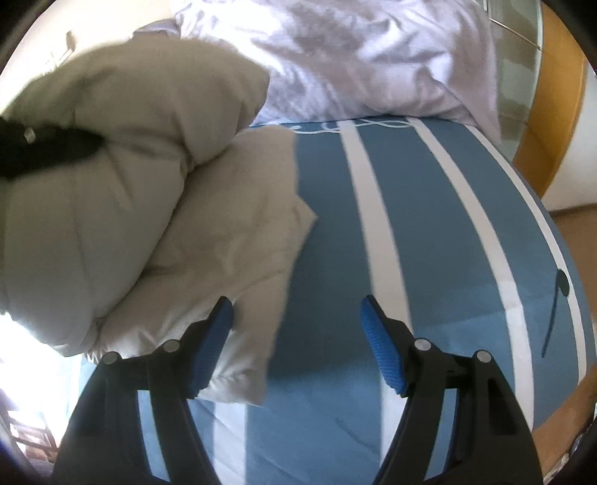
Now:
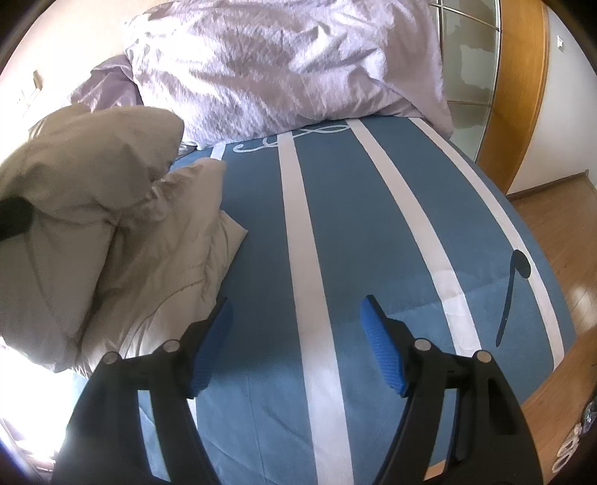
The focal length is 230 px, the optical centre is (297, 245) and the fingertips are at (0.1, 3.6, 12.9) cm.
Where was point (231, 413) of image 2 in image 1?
[294, 424]
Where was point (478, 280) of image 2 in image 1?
[532, 294]
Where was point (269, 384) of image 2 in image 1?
[341, 393]
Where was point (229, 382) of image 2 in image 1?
[293, 389]
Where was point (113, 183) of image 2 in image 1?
[202, 115]
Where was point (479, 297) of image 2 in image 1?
[532, 310]
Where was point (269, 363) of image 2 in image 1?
[343, 369]
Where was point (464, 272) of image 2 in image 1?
[522, 284]
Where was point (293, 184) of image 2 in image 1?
[363, 173]
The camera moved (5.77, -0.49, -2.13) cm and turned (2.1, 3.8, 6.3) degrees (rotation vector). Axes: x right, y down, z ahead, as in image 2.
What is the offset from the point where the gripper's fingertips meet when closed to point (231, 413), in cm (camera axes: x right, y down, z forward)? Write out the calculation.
Match in image 1: (294, 424)
Lens distortion: too large to triangulate
Depth ≈ 14.6 cm
Right of the camera ≈ -5.4 cm
Down from the camera ≈ 13.8 cm
Offset = (right, down, depth) - fingertips = (-5.4, 13.8, 14.6) - (0.1, 3.6, 12.9) = (-5.5, 10.2, 1.7) cm
Is that point where the fingertips would close? no
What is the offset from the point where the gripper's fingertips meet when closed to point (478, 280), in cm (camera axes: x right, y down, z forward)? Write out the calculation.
Match in image 1: (532, 294)
Lens distortion: too large to triangulate
Depth ≈ 16.7 cm
Right of the camera ≈ 17.4 cm
Down from the camera ≈ 3.3 cm
Offset = (right, down, depth) - fingertips = (17.4, 3.3, 16.7) - (0.1, 3.6, 12.9) = (17.3, -0.3, 3.8) cm
Is that point where the fingertips would close? no
